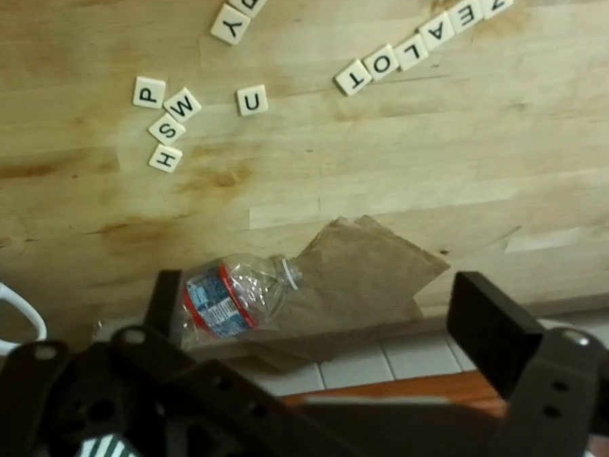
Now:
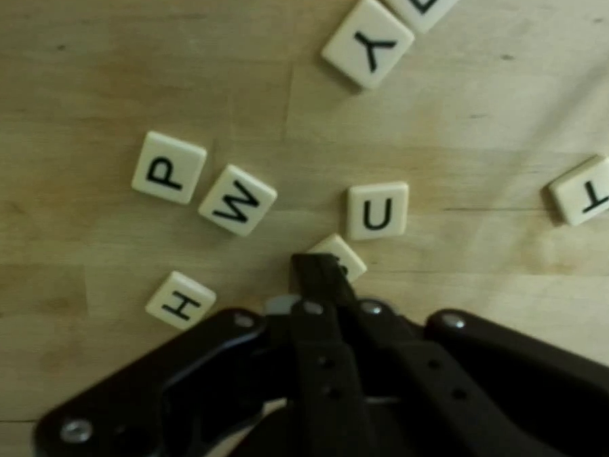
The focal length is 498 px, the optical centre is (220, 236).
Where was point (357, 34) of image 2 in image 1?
[223, 21]
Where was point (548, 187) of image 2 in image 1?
[334, 78]
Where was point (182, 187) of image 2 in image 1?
[156, 101]
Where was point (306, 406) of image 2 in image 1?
on the gripper
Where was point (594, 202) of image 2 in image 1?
[356, 83]
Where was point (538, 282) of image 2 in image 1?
[344, 126]
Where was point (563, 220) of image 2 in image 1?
[345, 93]
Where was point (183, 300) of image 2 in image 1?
[166, 156]
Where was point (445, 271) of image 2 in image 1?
[295, 126]
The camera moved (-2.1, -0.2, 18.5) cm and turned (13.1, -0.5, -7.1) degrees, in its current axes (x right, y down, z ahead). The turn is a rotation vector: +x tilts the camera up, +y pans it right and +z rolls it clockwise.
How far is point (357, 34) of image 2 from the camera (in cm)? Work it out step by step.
Same point in image 1: (223, 21)
Lens distortion: small
Corrected for the turn = (223, 21) rotated by (-13.1, 0.5, 7.1) degrees = (245, 148)
Parallax in y = 148 - 34 = 114 px
Pixels from centre = 148 - 236 = -88 px
Depth = (focal length * move down - pixels from centre * move ahead) / parallax = (498 * (-0.2) - (-88) * 18.5) / 114 = (-99.6 - (-1628)) / 114 = 1528.4 / 114 = 13.4 cm
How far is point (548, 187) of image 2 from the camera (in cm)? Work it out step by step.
Same point in image 1: (334, 78)
Lens distortion: small
Corrected for the turn = (334, 78) rotated by (-13.1, 0.5, 7.1) degrees = (345, 211)
Parallax in x = 345 - 548 = -203 px
Pixels from centre = 345 - 220 = 125 px
Depth = (focal length * move right - pixels from centre * move ahead) / parallax = (498 * (-2.1) - 125 * 18.5) / (-203) = (-1045.8 - 2312.5) / (-203) = -3358.3 / (-203) = 16.5 cm
